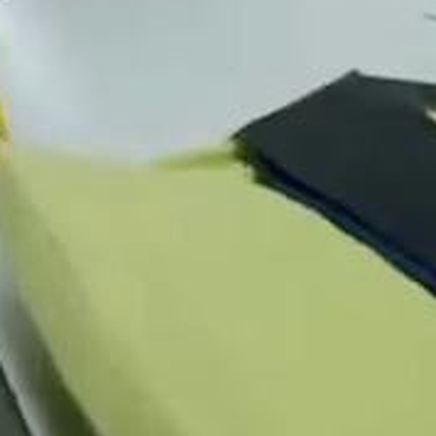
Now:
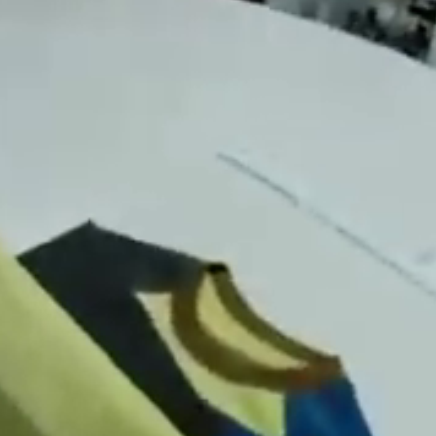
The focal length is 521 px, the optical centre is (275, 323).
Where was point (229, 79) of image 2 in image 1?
out of view
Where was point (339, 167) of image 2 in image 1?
out of view
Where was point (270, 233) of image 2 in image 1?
out of view
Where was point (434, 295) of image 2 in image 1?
out of view
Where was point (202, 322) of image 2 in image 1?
out of view
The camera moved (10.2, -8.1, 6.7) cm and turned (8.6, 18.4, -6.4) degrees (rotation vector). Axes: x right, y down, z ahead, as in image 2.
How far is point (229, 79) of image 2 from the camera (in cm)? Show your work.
Same point in image 1: out of view, so can't triangulate
Depth by eye ~ 69.3 cm
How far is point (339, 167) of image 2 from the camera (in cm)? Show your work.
Same point in image 1: out of view, so can't triangulate
Depth by eye ~ 53.9 cm
